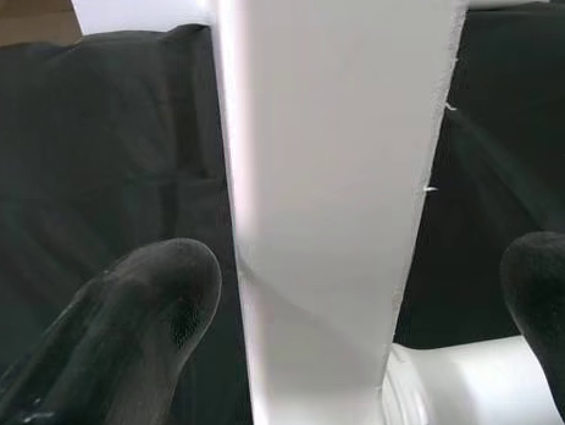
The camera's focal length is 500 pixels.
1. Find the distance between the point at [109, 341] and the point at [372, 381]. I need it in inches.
3.5
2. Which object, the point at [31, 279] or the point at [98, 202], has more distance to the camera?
point at [98, 202]
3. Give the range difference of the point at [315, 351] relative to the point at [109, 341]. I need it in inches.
2.2
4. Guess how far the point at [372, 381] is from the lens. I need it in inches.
5.3
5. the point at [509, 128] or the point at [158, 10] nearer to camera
point at [509, 128]
